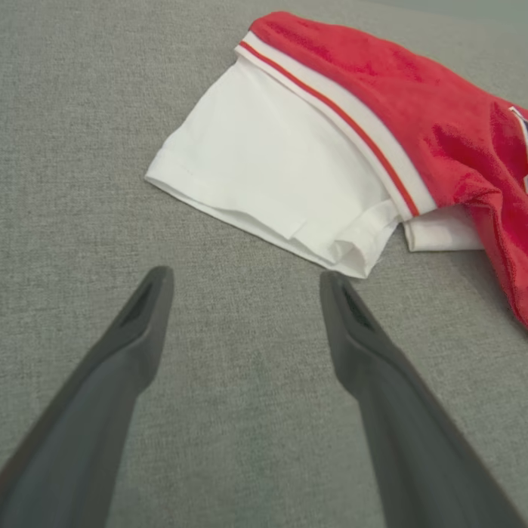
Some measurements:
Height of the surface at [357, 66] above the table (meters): 0.018
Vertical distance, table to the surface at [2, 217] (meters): 0.000
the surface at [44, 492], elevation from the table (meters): 0.090
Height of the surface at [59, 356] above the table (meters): 0.000
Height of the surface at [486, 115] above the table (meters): 0.044
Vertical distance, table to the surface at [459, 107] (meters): 0.042
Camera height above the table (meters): 0.157
